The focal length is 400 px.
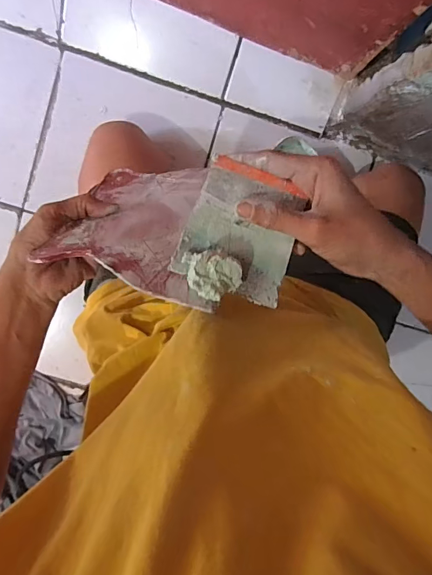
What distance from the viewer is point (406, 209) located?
2.053 ft

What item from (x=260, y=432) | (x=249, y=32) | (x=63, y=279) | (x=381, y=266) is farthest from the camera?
(x=249, y=32)

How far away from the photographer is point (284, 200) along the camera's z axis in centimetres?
30.9

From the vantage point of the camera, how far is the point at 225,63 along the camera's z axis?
2.260ft

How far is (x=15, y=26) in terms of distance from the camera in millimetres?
673

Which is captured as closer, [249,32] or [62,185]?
[249,32]

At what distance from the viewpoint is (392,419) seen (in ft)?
0.815

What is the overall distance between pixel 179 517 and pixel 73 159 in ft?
2.262

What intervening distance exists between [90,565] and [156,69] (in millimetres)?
730

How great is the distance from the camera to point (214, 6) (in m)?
0.567

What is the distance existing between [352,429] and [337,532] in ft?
0.222

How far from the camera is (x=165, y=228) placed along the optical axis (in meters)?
0.314

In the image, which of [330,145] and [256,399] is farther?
[330,145]

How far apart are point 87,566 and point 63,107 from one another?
0.724 meters

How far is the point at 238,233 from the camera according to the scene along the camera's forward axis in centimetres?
29.4

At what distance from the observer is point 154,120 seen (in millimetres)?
740

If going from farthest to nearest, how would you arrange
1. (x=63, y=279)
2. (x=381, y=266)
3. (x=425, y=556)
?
(x=63, y=279) → (x=381, y=266) → (x=425, y=556)

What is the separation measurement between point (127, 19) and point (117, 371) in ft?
1.962

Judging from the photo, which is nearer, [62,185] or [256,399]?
[256,399]

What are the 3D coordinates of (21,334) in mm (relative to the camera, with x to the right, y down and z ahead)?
(-159, 37, 330)

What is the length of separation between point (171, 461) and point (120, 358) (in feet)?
0.680

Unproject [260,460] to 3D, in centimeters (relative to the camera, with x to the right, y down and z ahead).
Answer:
(2.4, 9.6, 23.0)

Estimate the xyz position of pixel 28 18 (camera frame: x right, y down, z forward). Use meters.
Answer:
(-0.322, -0.464, 0.668)
